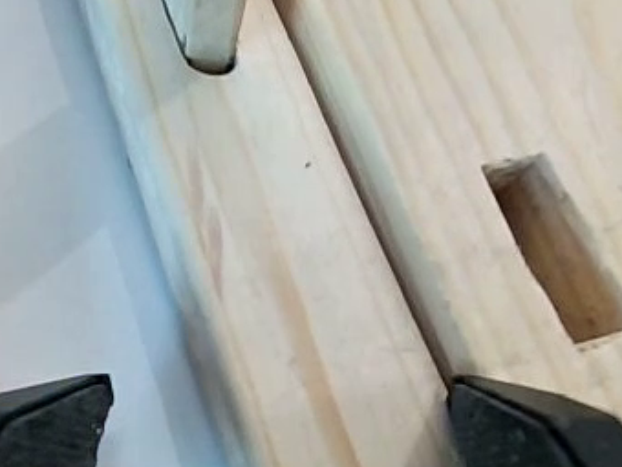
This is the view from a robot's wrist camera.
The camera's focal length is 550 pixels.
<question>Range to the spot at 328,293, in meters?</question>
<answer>0.100 meters.</answer>
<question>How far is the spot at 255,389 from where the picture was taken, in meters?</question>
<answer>0.088 meters.</answer>
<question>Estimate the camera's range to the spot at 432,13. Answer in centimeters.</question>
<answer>13.3 centimeters.</answer>
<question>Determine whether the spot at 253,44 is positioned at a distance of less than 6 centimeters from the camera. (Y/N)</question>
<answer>N.</answer>
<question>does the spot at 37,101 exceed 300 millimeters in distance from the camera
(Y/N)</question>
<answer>N.</answer>
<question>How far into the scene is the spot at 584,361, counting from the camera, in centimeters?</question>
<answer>10.0 centimeters.</answer>
